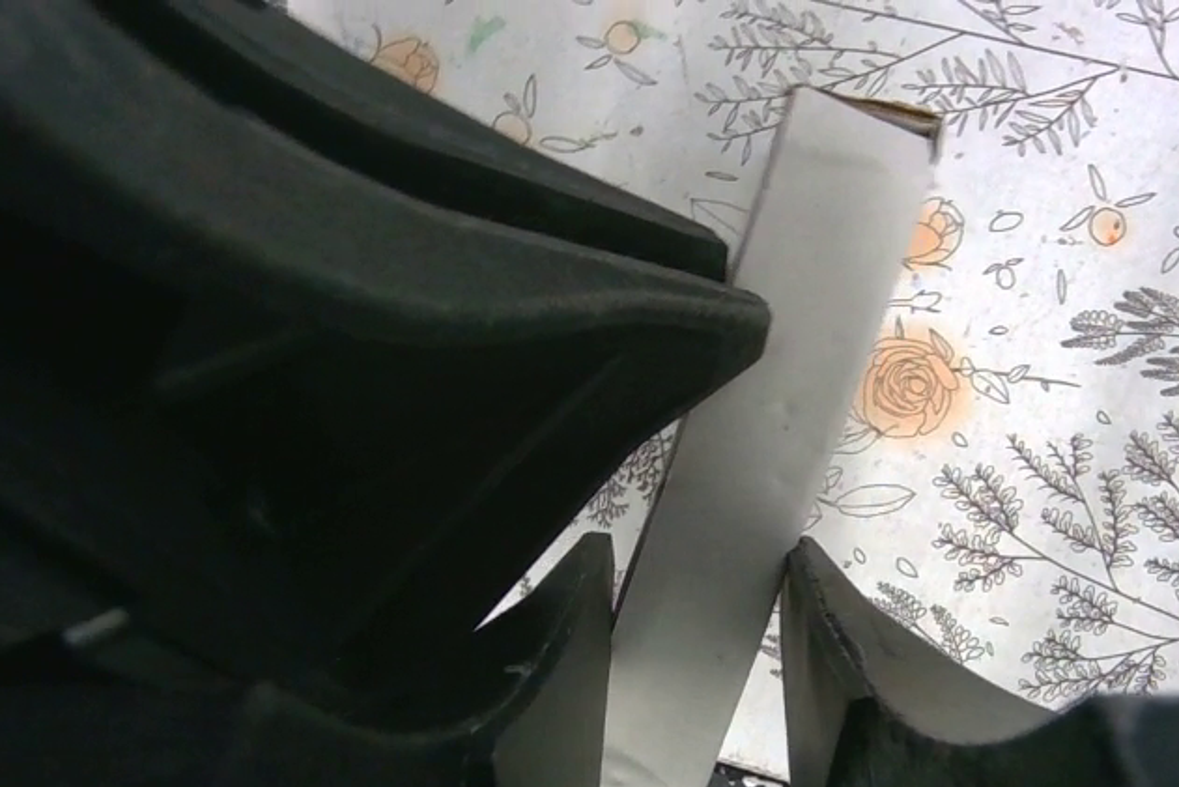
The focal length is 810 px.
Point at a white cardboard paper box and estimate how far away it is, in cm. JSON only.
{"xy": [845, 186], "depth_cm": 12.7}
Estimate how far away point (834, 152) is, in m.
0.126
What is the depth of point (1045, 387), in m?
0.211
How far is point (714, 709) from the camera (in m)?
0.140
